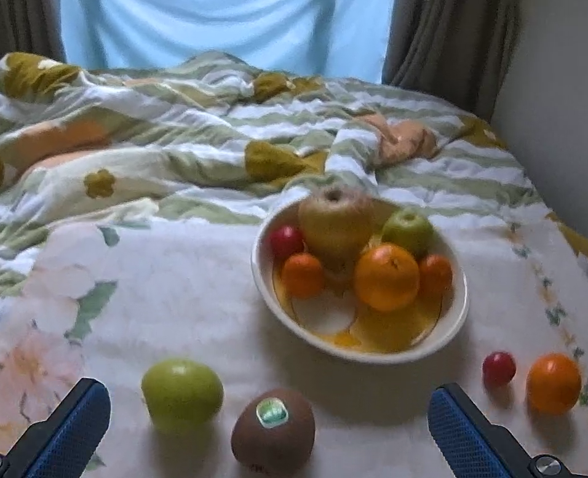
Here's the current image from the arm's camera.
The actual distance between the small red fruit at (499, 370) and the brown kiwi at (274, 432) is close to 19.7 cm.
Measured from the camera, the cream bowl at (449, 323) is 29.6 cm away.
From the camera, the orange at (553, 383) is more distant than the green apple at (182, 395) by 3.5 cm.
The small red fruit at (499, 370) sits 27.1 cm from the camera.
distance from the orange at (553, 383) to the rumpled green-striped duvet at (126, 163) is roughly 76.6 cm
